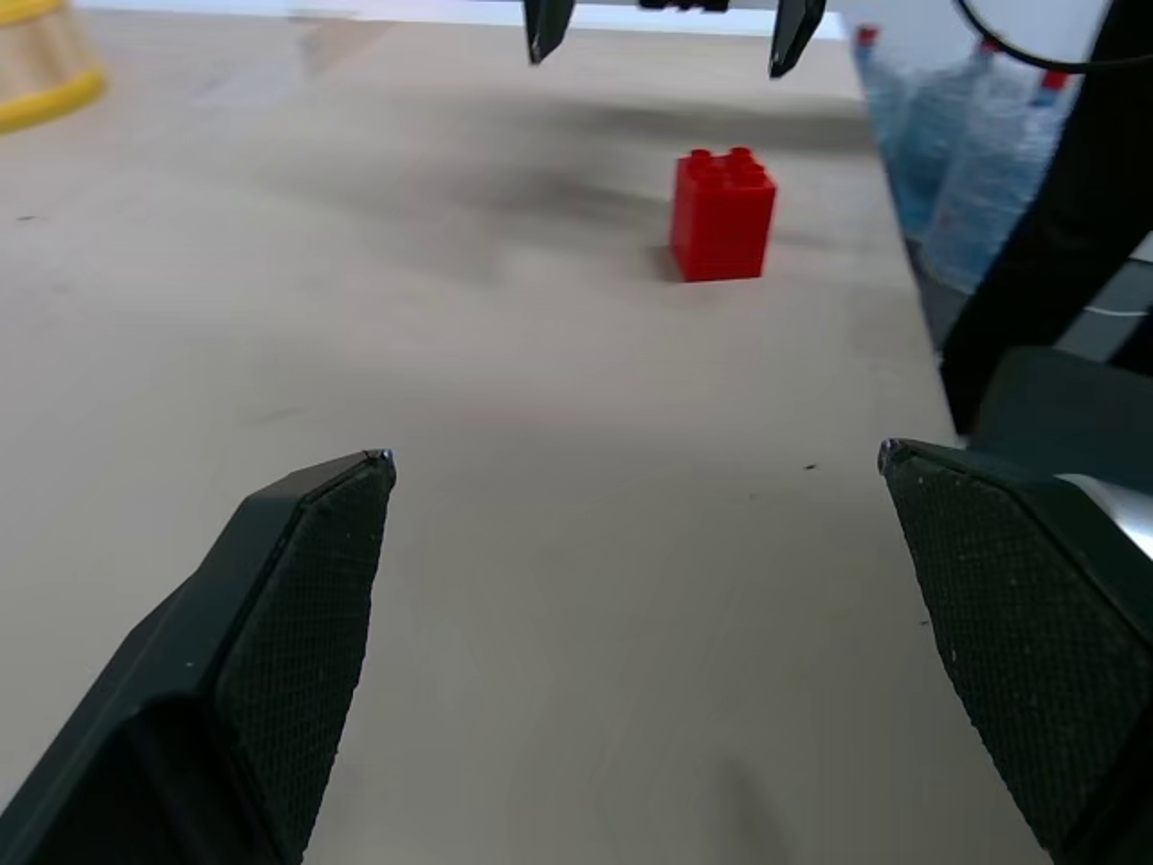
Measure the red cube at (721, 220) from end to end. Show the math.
Actual size ≈ 4.6 cm
Edges: (717, 277), (728, 153)
Size in the image = √((728 − 717)² + (277 − 153)²) = 124 px
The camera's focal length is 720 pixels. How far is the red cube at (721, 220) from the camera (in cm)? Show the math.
Depth = focal length × actual size / size in the image = 720 × 4.6 / 124 = 26.7 cm
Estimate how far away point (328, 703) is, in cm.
7.6
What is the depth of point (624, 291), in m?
0.28
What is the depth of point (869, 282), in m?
0.28
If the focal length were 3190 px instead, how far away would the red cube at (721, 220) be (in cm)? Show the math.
Depth = focal length × actual size / size in the image = 3190 × 4.6 / 124 = 118.3 cm
